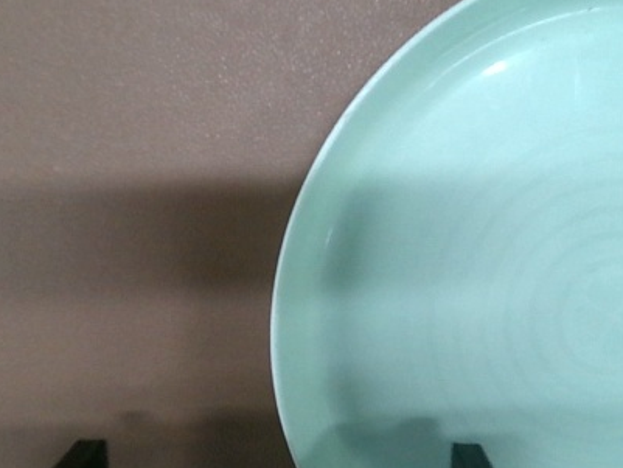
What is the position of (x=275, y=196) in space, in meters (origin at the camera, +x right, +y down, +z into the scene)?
(-0.009, -0.010, 0.156)

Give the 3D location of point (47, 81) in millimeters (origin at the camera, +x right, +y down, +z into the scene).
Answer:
(-66, -38, 150)

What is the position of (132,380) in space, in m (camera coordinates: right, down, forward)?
(-0.048, 0.039, 0.163)

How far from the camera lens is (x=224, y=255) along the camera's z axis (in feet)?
0.520

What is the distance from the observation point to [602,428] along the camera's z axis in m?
0.165

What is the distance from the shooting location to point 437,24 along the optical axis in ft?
0.477

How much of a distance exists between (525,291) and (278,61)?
8.8cm

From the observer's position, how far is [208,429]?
16.7 centimetres

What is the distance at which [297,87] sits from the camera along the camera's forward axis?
0.497 ft

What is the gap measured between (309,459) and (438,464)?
0.121 ft

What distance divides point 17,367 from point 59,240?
0.037 metres

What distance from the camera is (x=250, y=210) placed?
6.17 inches

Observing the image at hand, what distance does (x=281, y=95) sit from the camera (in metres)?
0.152

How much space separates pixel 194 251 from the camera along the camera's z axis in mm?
158

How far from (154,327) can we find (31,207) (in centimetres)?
4.4

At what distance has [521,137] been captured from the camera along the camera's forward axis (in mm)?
152

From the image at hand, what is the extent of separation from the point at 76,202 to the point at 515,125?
0.373 ft
